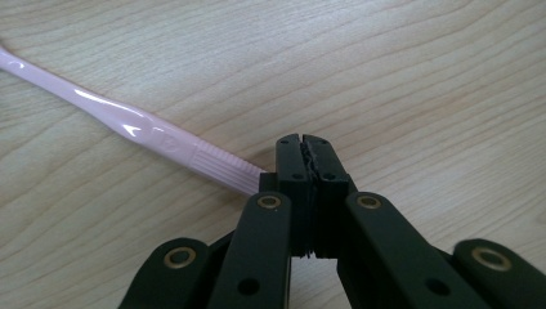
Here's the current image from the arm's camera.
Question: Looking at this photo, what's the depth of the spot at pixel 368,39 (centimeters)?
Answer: That's 11.9 cm.

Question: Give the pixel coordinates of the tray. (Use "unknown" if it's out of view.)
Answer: unknown

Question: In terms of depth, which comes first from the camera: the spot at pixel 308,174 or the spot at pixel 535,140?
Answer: The spot at pixel 308,174, I think.

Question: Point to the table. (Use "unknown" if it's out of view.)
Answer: 419,77

